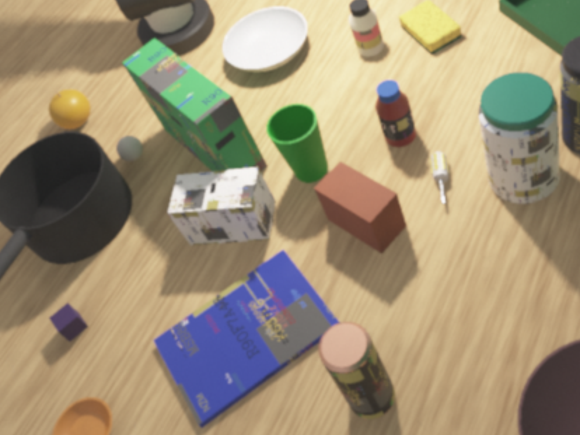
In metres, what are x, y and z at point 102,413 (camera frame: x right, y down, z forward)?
(-0.222, 0.233, 0.924)

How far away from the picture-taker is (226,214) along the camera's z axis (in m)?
0.964

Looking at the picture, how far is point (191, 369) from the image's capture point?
0.918m

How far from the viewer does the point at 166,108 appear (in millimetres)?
1043

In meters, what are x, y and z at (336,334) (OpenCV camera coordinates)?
(0.046, 0.115, 0.745)

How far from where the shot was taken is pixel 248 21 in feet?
4.065

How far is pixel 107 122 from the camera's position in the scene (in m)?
1.236

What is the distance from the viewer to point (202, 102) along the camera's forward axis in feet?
3.184

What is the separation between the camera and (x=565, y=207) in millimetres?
901

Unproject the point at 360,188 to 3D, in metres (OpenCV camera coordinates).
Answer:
(0.087, -0.036, 0.917)

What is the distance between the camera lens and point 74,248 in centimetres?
105.6

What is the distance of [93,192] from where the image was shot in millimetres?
1020
